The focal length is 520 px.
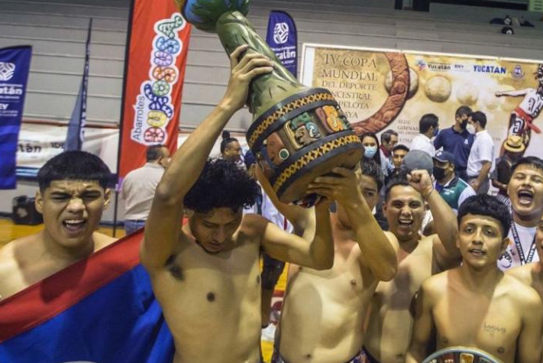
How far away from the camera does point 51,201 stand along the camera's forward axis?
6.49ft

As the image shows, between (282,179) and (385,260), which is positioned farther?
(385,260)

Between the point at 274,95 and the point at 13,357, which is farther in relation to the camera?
the point at 13,357

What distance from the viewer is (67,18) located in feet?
38.7

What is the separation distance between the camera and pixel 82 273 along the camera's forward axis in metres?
2.14

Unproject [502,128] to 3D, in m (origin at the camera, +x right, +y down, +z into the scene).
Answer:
(3.42, -0.78, 7.64)

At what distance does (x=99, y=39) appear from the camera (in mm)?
11544

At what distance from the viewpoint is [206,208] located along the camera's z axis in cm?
198

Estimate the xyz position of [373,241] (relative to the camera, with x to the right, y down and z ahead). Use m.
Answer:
(0.38, 0.22, 1.91)

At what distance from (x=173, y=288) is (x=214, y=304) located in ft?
0.54

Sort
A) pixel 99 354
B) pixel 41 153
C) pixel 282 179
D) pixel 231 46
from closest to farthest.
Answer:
pixel 282 179
pixel 231 46
pixel 99 354
pixel 41 153

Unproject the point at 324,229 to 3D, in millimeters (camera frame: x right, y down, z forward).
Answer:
(202, 184, 1983)

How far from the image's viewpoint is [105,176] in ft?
6.89

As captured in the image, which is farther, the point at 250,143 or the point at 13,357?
the point at 13,357

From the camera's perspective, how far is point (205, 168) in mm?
2078

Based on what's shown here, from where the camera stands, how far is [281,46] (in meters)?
7.98

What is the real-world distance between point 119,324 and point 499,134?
6.87 m

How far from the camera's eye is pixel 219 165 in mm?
2104

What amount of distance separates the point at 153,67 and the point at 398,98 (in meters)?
3.71

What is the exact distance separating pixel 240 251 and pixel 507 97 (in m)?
6.66

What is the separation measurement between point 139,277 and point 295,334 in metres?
0.73

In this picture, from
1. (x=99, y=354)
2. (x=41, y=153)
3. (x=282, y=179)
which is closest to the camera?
(x=282, y=179)

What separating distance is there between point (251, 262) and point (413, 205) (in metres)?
0.88
